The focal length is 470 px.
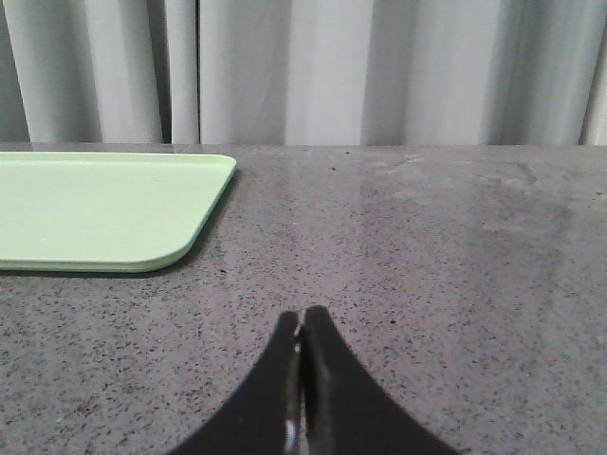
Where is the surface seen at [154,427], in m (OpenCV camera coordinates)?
(-0.065, 0.093, 0.209)

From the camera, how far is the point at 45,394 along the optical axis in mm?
226

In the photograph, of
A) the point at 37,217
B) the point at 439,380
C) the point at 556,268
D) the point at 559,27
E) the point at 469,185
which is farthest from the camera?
the point at 559,27

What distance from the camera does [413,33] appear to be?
2.021 feet

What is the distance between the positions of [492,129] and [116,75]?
525 millimetres

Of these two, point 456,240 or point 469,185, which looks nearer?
point 456,240

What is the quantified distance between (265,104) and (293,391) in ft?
2.026

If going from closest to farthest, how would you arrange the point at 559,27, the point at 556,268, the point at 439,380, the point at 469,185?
the point at 439,380
the point at 556,268
the point at 469,185
the point at 559,27

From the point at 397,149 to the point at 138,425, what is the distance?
0.514 meters

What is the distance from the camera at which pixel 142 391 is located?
22.8 centimetres

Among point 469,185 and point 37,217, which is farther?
point 469,185

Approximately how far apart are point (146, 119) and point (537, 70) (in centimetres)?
53.9

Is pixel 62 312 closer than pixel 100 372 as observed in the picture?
No

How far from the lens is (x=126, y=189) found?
48.4cm

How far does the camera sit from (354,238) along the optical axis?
0.381 metres

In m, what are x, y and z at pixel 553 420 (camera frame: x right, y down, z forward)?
(0.113, 0.091, 0.210)

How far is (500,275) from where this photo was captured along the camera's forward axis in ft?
1.073

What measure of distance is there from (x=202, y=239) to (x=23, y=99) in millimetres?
450

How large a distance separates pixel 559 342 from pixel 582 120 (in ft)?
1.645

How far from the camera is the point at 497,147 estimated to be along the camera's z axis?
0.642 m

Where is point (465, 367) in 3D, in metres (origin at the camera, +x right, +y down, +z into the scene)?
(0.085, 0.077, 0.242)

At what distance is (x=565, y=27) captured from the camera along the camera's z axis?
59.5 cm

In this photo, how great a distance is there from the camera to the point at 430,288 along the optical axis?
0.311 m
